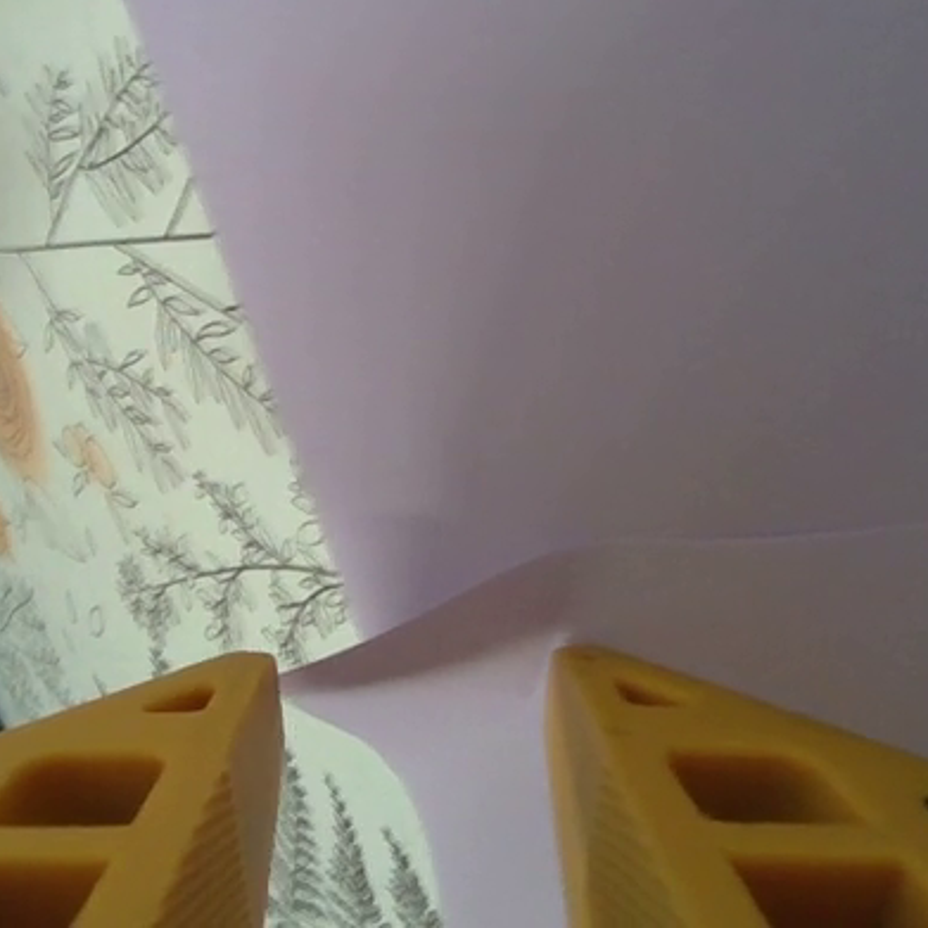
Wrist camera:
**Question:** Is the paper at (720, 169) leftward or rightward of the gripper? Tell me briefly.
**Answer:** Should be right.

**Question:** i need the depth for the paper at (720, 169)
Tell me briefly.
**Answer:** Roughly 6.4 cm.

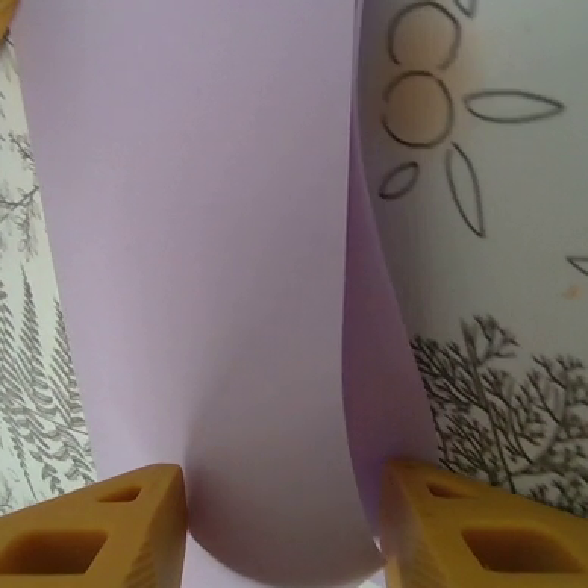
**Question:** Is the sheet at (203, 244) leftward or rightward of the gripper? Tell me briefly.
**Answer:** Should be left.

**Question:** i need the depth for the sheet at (203, 244)
Tell me briefly.
**Answer:** Roughly 10.4 cm.

